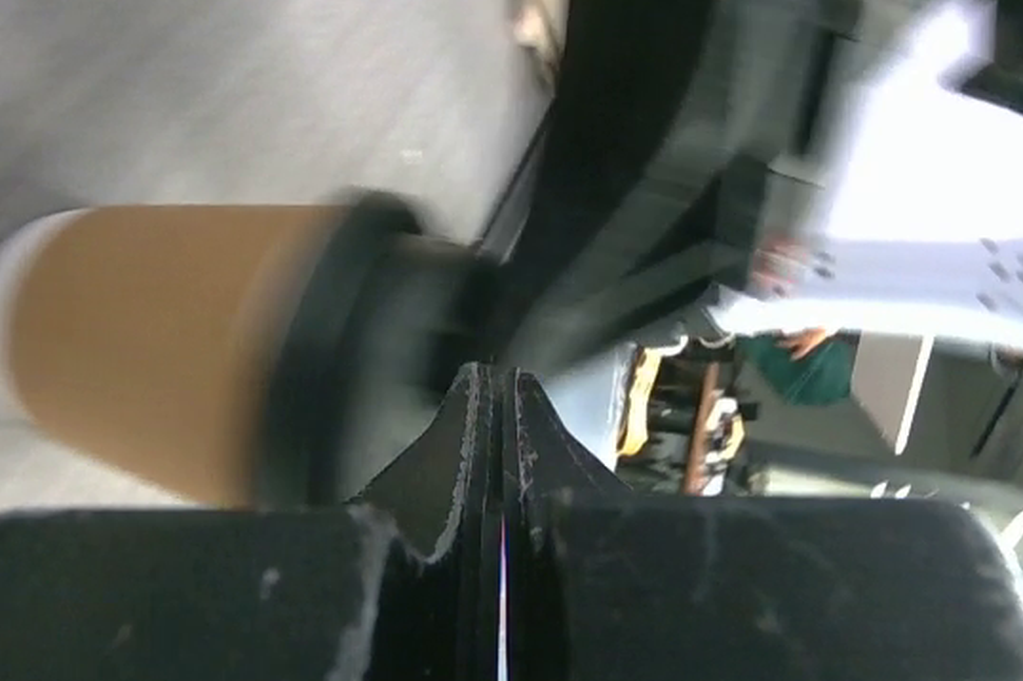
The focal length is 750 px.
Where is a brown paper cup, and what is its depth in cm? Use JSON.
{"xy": [122, 326], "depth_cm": 16.4}
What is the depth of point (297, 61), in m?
0.28
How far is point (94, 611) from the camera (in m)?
0.03
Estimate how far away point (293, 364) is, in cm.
14.5
